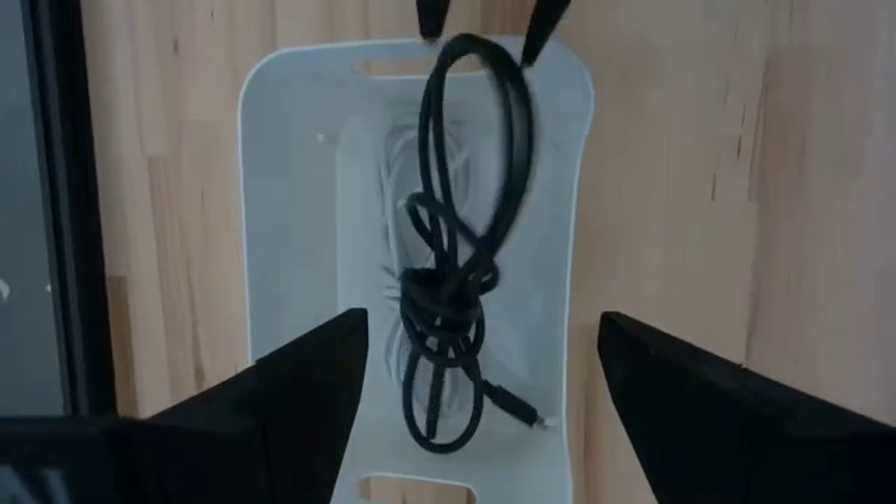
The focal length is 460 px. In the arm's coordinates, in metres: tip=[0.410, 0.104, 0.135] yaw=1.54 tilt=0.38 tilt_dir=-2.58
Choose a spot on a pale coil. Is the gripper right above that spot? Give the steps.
Pale coil: at (396, 179)
Spot straight below the gripper: (527, 283)
Gap right in the image ≈ -0.069 m
Gap up in the image ≈ 0.056 m
Image right, in the arm's axes = (cos(yaw), sin(yaw)) = (cos(1.54), sin(1.54)) = (0.031, 1.000)
Image up, in the arm's axes = (-sin(yaw), cos(yaw)) = (-1.000, 0.031)
Move = gap right × image right + gap up × image up = -0.069 × (0.031, 1.000) + 0.056 × (-1.000, 0.031) = (-0.058, -0.067) m
New position = tip + move = (0.410, 0.104) + (-0.058, -0.067) = (0.352, 0.037) m
Length of the move = √((-0.058)² + (-0.067)²) = 0.089 m
Lined up (within 0.02 m)? 0.089 ≥ 0.02, so no
